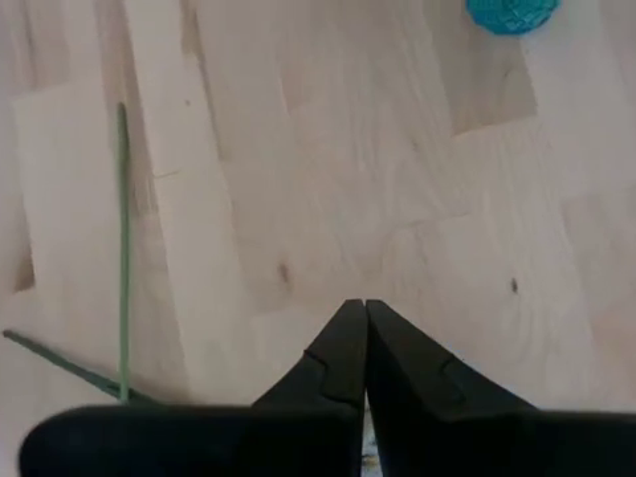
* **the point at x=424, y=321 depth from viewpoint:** 0.244 m
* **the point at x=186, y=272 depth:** 0.269 m
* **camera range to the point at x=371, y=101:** 0.258 m
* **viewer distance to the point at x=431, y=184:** 0.249 m
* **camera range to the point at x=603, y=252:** 0.231 m
